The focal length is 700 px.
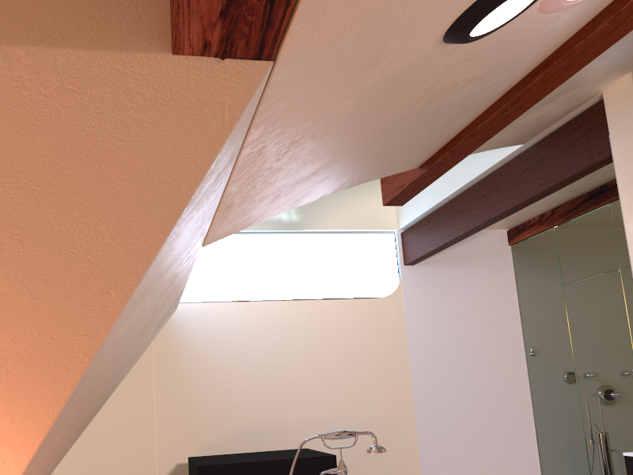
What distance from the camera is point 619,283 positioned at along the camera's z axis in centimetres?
491

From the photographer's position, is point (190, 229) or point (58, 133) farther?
point (190, 229)

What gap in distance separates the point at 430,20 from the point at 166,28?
49 centimetres

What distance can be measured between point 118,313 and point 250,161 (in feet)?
1.21

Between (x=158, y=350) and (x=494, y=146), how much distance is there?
3.00 m

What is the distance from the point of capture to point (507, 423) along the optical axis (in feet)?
19.3

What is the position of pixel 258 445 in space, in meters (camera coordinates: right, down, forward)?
(-0.45, 1.61, 5.33)

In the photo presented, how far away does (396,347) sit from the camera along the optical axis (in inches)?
228

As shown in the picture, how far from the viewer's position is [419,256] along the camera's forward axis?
5.68 meters

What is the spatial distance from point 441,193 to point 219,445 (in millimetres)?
2540

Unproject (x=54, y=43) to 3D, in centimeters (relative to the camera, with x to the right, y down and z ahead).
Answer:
(-31, -23, 84)

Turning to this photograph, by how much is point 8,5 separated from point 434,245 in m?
4.76

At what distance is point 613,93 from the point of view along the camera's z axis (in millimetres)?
3444

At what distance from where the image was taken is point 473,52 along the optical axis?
1.61m

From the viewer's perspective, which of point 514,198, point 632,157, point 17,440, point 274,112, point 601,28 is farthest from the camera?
point 514,198

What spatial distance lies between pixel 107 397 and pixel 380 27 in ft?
6.93

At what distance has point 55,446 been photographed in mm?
1941

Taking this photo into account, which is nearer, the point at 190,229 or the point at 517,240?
the point at 190,229

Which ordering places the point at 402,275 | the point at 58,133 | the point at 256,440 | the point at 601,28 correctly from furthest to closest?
1. the point at 402,275
2. the point at 256,440
3. the point at 601,28
4. the point at 58,133

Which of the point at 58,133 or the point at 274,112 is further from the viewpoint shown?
the point at 274,112

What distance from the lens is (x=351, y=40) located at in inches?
40.4

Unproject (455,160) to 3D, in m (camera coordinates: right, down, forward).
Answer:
(0.55, -0.31, 2.85)

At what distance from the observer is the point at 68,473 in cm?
496
